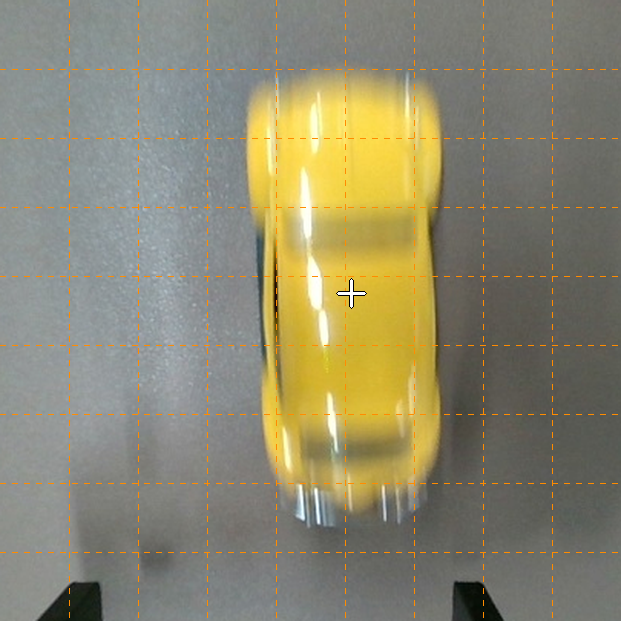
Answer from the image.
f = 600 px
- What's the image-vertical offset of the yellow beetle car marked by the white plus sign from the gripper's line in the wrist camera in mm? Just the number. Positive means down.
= -81
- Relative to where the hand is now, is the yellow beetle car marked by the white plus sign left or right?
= right
